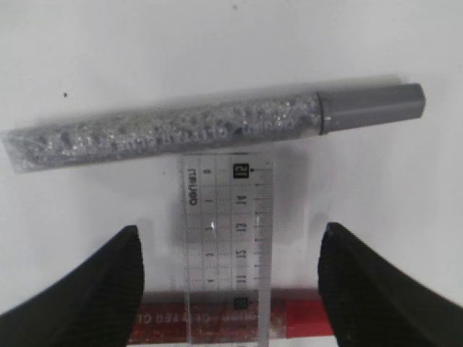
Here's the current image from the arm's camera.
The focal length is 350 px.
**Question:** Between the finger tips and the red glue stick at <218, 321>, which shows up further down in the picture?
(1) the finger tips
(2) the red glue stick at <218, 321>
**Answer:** 2

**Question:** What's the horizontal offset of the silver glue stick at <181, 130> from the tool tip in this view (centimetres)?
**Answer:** left 1.4 cm

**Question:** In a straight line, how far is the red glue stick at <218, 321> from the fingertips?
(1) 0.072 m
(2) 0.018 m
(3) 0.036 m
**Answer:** 3

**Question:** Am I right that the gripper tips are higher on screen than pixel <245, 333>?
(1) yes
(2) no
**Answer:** 1

